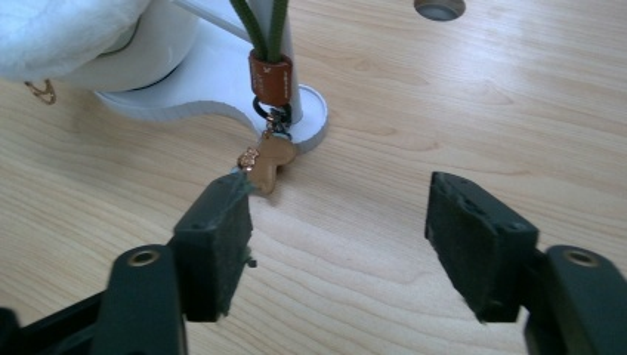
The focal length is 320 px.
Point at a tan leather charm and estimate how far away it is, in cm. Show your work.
Pixel: (277, 148)
Opposite edges: (261, 190), (282, 138)
Span in the image = √((282 - 261)² + (190 - 138)²) = 56 px
Actual span ≈ 3.9 cm
Depth = focal length × actual span / span in the image = 320 × 3.9 / 56 = 22.3 cm
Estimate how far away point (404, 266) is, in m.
0.20
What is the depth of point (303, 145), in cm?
23.8
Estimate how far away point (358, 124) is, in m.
0.25
